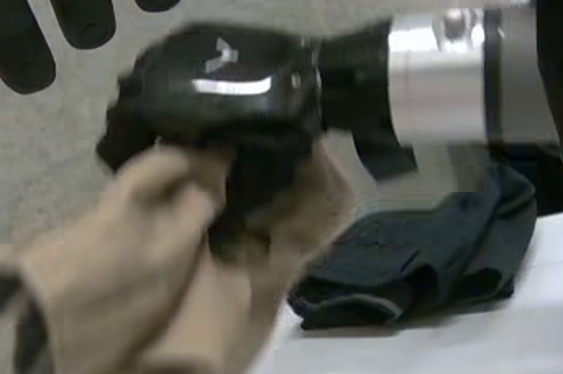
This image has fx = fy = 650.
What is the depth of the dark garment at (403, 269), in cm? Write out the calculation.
Actual size: about 26.9 cm
Endpoints: (297, 313), (536, 216)
Apparent size = sqrt((536 - 297)^2 + (313 - 216)^2) = 258 px
Distance from the camera = focal length * actual size / apparent size = 650 * 26.9 / 258 = 67.8 cm
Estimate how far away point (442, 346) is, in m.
0.582
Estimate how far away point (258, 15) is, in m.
1.179
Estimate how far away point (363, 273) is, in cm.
65.3
